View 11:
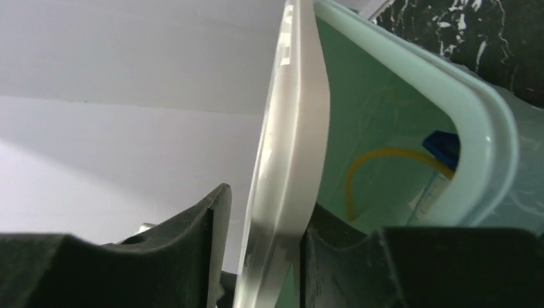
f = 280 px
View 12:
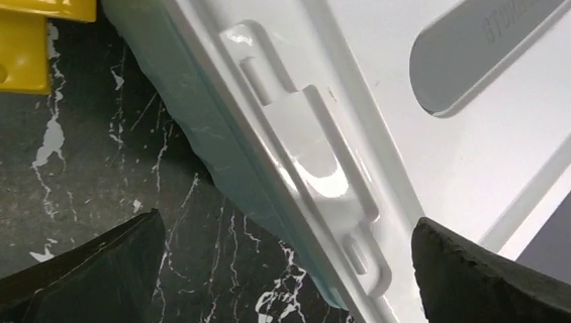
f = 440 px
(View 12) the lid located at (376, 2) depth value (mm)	157
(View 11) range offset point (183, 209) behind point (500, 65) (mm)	548
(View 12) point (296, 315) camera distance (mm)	431
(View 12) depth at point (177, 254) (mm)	323
